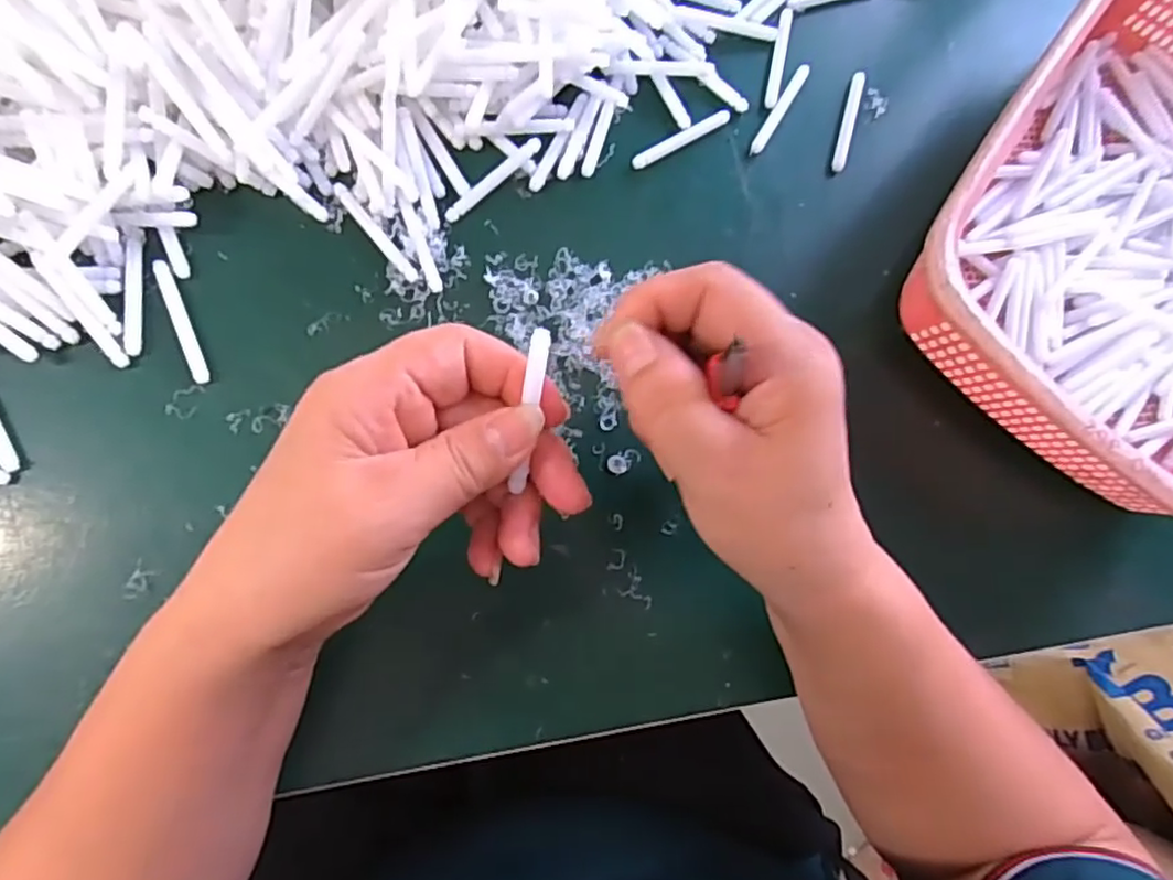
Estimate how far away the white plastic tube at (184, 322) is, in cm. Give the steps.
Edges: (157, 259), (205, 385)
Actual size ≈ 6.0 cm
Size in the image = sqrt((205 - 157)^2 + (385 - 259)^2) = 135 px
Focal length ≈ 700 px
Distance from the camera = focal length * actual size / size in the image = 700 * 6.0 / 135 = 31.1 cm
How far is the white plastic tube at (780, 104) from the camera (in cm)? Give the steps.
Edges: (808, 65), (750, 155)
Actual size ≈ 5.8 cm
Size in the image = sqrt((808 - 750)^2 + (155 - 65)^2) = 107 px
Distance from the camera = focal length * actual size / size in the image = 700 * 5.8 / 107 = 37.9 cm
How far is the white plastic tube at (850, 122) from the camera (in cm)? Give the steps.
Edges: (860, 71), (835, 174)
Actual size ≈ 5.7 cm
Size in the image = sqrt((860 - 835)^2 + (174 - 71)^2) = 106 px
Distance from the camera = focal length * actual size / size in the image = 700 * 5.7 / 106 = 37.6 cm
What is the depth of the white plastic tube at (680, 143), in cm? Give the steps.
Edges: (631, 167), (730, 113)
Actual size ≈ 5.8 cm
Size in the image = sqrt((730 - 631)^2 + (167 - 113)^2) = 113 px
Distance from the camera = focal length * actual size / size in the image = 700 * 5.8 / 113 = 35.9 cm
